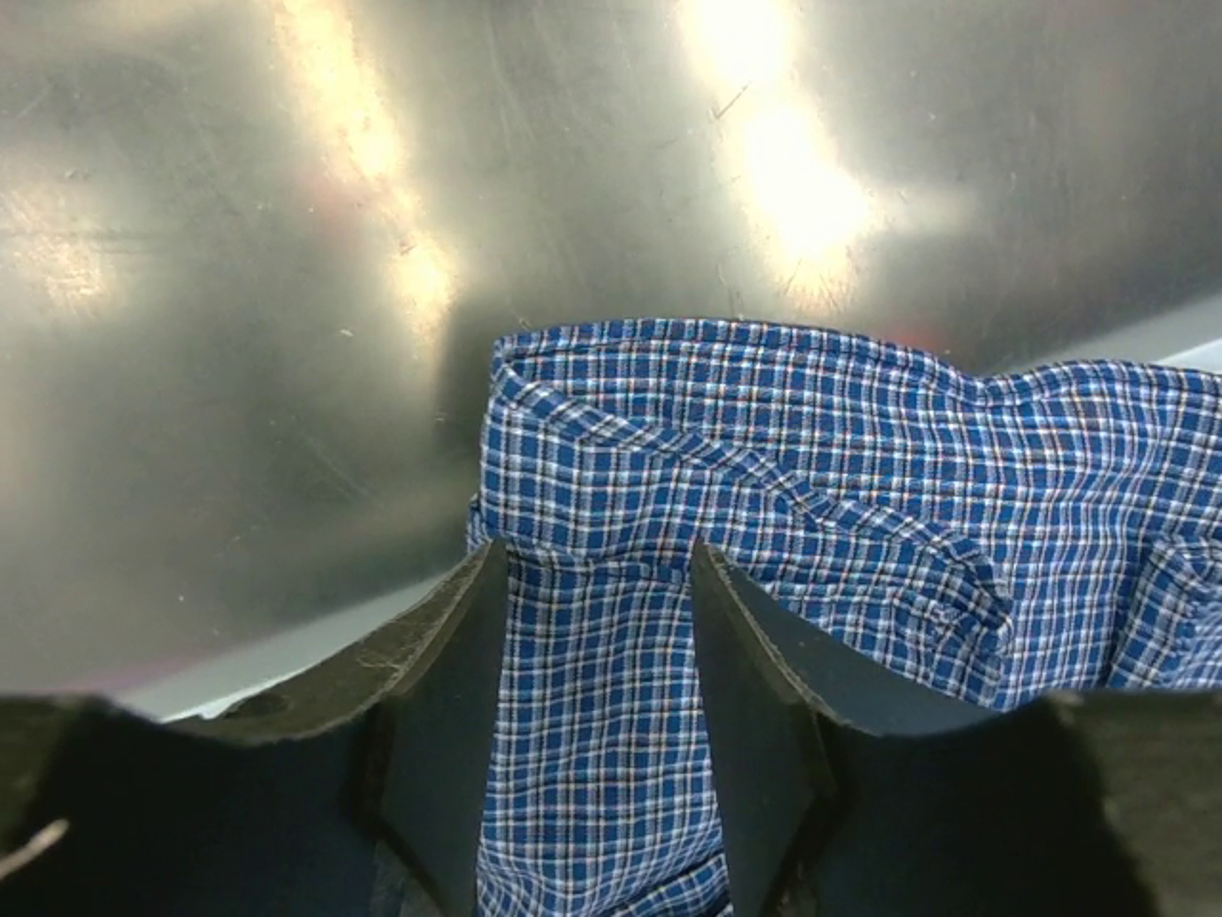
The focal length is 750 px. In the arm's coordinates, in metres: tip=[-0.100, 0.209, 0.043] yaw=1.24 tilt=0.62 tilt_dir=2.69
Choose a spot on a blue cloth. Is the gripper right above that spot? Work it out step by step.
Blue cloth: at (1007, 535)
Spot straight below the gripper: (594, 549)
Gap right in the image ≈ 0.094 m
Gap up in the image ≈ -0.003 m
Image right, in the arm's axes = (cos(yaw), sin(yaw)) = (cos(1.24), sin(1.24)) = (0.325, 0.946)
Image up, in the arm's axes = (-sin(yaw), cos(yaw)) = (-0.946, 0.325)
Move = gap right × image right + gap up × image up = 0.094 × (0.325, 0.946) + (-0.003) × (-0.946, 0.325) = (0.033, 0.088) m
New position = tip + move = (-0.100, 0.209) + (0.033, 0.088) = (-0.067, 0.297) m
Distance to move = √(0.033² + 0.088²) = 0.094 m
Lined up (within 0.02 m)? 0.094 ≥ 0.02, so no
